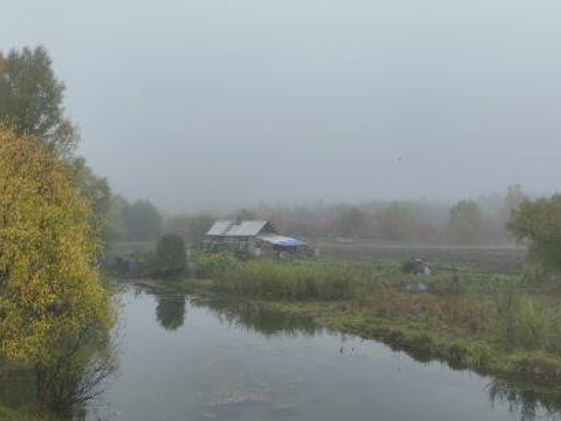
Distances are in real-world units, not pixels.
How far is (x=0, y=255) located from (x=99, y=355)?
7616 mm

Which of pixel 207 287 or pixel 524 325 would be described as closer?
pixel 524 325

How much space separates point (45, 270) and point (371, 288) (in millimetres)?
37520

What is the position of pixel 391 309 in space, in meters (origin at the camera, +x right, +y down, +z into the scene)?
(8.13, 7.26, 41.68)

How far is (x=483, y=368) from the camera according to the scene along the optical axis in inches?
1146

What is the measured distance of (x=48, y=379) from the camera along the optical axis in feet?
66.7

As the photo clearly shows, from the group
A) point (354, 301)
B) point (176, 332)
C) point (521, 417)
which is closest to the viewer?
point (521, 417)

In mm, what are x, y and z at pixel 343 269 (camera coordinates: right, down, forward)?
(5803, 5467, 52303)

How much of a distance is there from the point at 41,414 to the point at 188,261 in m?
51.8

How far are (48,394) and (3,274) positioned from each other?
5.58 meters

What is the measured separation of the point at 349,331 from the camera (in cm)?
3871

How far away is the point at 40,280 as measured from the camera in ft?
55.5

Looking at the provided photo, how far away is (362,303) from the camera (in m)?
46.1

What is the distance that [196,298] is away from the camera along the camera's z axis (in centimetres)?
5510

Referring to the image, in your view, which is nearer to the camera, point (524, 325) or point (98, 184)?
point (524, 325)

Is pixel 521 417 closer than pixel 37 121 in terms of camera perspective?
Yes

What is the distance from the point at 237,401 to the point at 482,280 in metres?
35.6

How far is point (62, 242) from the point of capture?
17.4m

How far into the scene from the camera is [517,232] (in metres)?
50.0

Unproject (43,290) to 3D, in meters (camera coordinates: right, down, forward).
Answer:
(-7.22, 2.42, 16.82)

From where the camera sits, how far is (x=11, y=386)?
23.1 meters

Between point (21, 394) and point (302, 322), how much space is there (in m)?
23.5

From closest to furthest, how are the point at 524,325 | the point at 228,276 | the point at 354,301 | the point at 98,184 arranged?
the point at 524,325
the point at 354,301
the point at 228,276
the point at 98,184
